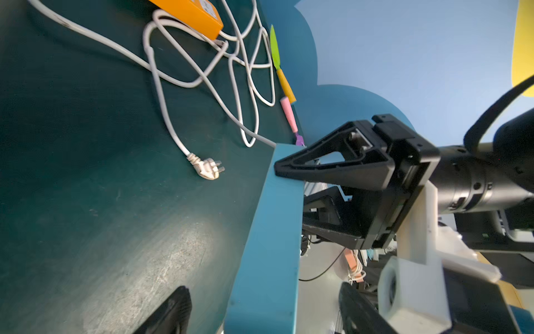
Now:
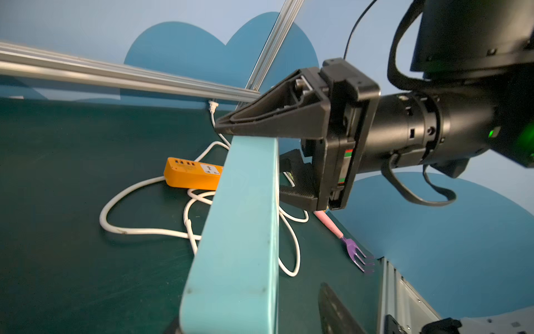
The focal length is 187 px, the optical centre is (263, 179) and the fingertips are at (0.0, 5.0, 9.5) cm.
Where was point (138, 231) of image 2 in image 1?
[85, 32]
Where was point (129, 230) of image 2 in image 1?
[72, 24]
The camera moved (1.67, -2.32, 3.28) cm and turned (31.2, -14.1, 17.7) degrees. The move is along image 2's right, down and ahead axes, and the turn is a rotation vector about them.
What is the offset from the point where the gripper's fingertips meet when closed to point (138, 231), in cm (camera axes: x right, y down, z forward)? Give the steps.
In image 1: (85, 32)
Lens distortion: small, but non-square pixels can throw off triangulation
Estimated depth ≈ 25.5 cm
Right of the camera ≈ -17.0 cm
Down from the camera ≈ 6.6 cm
From the fingertips = (right, down, depth) − fingertips = (-17.0, 6.6, 25.5) − (0.0, 5.0, 9.5) = (-17.0, 1.6, 16.0) cm
Would the fingertips close on that exact spot? no
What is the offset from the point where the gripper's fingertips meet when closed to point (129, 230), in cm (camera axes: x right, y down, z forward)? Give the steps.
In image 1: (72, 24)
Lens distortion: small, but non-square pixels can throw off triangulation
Estimated depth ≈ 24.9 cm
Right of the camera ≈ -17.9 cm
Down from the camera ≈ 6.3 cm
From the fingertips = (right, down, depth) − fingertips = (-17.9, 6.3, 24.9) − (0.0, 5.0, 9.5) = (-17.9, 1.3, 15.4) cm
Would the fingertips close on that exact spot? no
